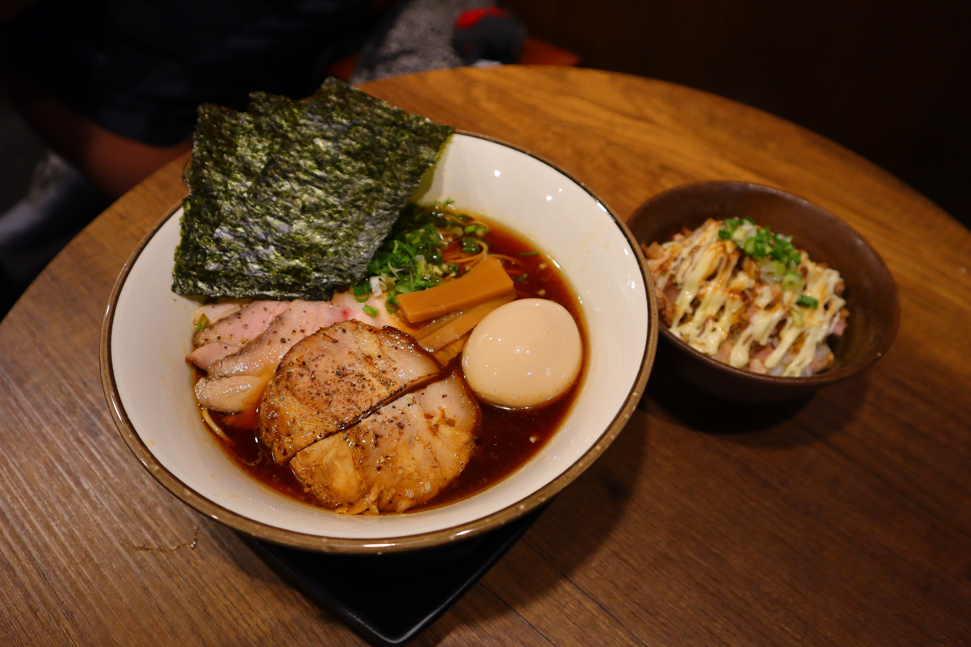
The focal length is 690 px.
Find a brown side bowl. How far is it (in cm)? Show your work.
Position in the image: (808, 238)
Endpoints: (656, 195), (882, 354)
Size in the image = sqrt((882 - 656)^2 + (354 - 195)^2) = 276 px
True size ≈ 12.4 cm
Depth = focal length * true size / size in the image = 690 * 12.4 / 276 = 31.0 cm
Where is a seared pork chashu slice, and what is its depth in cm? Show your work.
Position in the image: (395, 451)
Endpoints: (310, 492), (479, 410)
Size in the image = sqrt((479 - 310)^2 + (492 - 410)^2) = 188 px
True size ≈ 7.0 cm
Depth = focal length * true size / size in the image = 690 * 7.0 / 188 = 25.7 cm
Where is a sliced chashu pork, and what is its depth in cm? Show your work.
Position in the image: (262, 346)
Endpoints: (196, 383), (377, 298)
Size in the image = sqrt((377 - 196)^2 + (383 - 298)^2) = 200 px
True size ≈ 8.3 cm
Depth = focal length * true size / size in the image = 690 * 8.3 / 200 = 28.6 cm
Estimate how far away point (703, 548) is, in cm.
26.7
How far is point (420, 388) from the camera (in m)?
0.282
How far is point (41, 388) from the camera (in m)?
0.295
